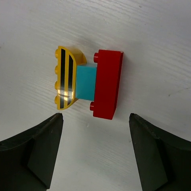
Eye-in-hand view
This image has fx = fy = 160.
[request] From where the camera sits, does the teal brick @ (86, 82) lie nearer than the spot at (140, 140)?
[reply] Nope.
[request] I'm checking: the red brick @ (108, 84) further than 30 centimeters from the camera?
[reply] Nope.
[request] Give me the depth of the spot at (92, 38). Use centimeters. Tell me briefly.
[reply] The camera sees the spot at (92, 38) at a depth of 16.3 centimeters.
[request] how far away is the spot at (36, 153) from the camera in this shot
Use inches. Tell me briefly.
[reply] The z-distance from the camera to the spot at (36, 153) is 3.4 inches.
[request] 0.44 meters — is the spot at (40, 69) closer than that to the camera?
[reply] Yep.
